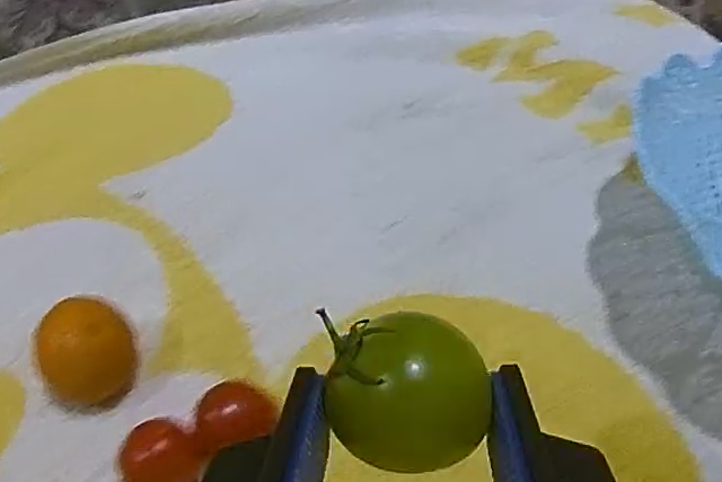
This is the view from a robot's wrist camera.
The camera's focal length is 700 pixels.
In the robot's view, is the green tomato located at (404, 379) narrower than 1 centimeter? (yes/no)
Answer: No
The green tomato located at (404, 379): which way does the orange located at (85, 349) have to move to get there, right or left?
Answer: right
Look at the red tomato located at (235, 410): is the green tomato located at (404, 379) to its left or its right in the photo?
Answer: right
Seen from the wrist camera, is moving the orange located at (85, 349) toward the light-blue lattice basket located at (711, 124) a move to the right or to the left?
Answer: right
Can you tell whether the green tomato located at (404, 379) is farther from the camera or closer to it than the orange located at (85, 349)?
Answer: closer
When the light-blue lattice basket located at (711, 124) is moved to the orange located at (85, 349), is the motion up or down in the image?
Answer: down
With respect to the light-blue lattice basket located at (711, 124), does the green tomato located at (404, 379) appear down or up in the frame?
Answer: down
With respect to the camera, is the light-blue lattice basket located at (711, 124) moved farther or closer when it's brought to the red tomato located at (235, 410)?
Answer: closer
